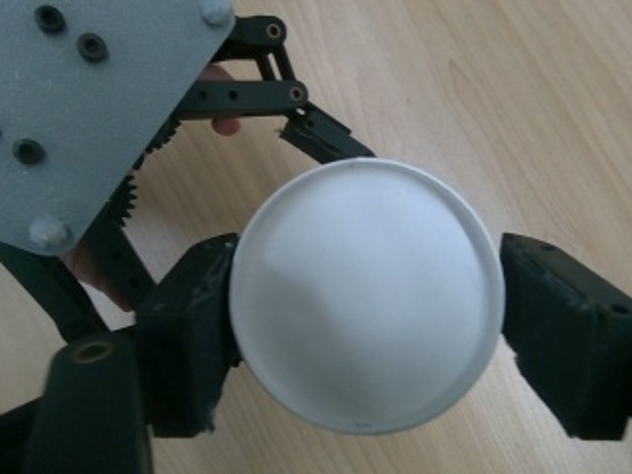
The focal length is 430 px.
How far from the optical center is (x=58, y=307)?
130 mm

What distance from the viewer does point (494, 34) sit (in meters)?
0.27

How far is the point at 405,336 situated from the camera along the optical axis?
85 mm

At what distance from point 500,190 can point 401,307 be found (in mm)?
206

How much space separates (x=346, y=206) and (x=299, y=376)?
1.38 inches

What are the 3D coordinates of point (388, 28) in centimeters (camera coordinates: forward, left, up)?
(27.6, -4.7, 13.5)

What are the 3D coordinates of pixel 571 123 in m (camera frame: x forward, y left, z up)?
(0.261, -0.160, 0.071)

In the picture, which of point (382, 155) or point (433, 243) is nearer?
point (433, 243)

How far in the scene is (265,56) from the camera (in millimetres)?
154

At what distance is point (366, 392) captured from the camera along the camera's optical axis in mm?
83

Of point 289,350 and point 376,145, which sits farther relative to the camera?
point 376,145

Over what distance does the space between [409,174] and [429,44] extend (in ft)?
0.73

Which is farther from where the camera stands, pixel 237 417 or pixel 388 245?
pixel 237 417

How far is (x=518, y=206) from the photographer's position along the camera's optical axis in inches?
10.24

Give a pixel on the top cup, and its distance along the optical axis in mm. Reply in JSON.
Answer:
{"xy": [366, 295], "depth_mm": 86}

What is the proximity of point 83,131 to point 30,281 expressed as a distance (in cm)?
5.2

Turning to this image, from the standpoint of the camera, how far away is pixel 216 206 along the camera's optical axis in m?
0.28

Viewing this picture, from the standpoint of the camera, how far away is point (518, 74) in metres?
0.27
